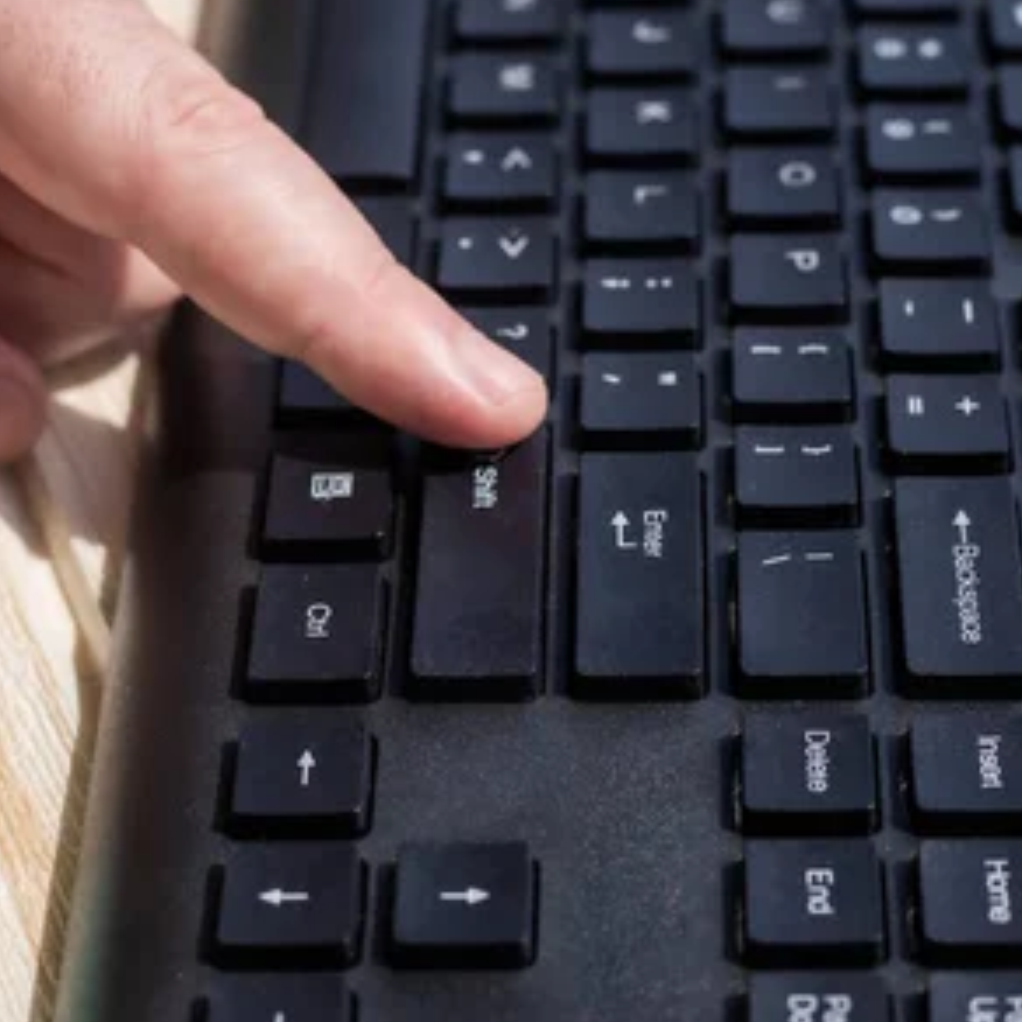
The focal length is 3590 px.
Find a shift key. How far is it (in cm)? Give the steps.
Position in the image: (481, 575)
Edges: (470, 698), (495, 453)
Size in pixels = √((495 − 470)² + (698 − 453)²) = 246 px
Actual size ≈ 2.9 cm
Depth = focal length × actual size / size in pixels = 3590 × 2.9 / 246 = 42.3 cm
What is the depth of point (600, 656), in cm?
41.2
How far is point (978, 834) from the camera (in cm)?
39.2
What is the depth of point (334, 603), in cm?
42.1
